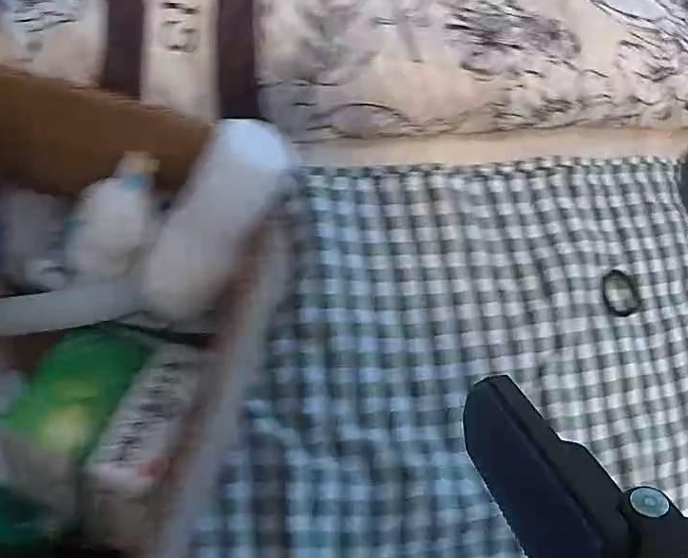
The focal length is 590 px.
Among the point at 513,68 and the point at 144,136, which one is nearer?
the point at 144,136

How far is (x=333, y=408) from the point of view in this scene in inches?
13.52

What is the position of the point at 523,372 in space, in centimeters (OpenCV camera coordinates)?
(12.2, 6.4, 37.9)

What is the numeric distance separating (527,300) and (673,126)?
10.13 inches

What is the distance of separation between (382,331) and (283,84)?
165 mm

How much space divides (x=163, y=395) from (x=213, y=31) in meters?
0.222

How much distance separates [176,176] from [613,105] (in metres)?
0.362

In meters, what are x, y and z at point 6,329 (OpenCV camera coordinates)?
(-0.180, 0.032, 0.277)

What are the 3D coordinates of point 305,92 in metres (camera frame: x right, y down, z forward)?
(-0.022, -0.116, 0.352)

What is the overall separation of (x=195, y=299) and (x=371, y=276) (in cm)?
14.5

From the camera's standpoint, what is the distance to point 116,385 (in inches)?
9.65

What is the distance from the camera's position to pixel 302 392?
34.7cm

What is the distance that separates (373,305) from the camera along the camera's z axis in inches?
14.51

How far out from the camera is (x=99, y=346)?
25.7 centimetres

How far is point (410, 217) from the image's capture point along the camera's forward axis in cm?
39.3

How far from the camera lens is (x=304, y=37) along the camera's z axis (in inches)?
13.71

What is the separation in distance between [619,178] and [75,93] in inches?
16.43

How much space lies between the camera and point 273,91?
34.6 centimetres

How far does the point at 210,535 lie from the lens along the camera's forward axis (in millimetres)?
302

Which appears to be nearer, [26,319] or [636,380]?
[26,319]

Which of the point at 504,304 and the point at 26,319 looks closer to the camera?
the point at 26,319
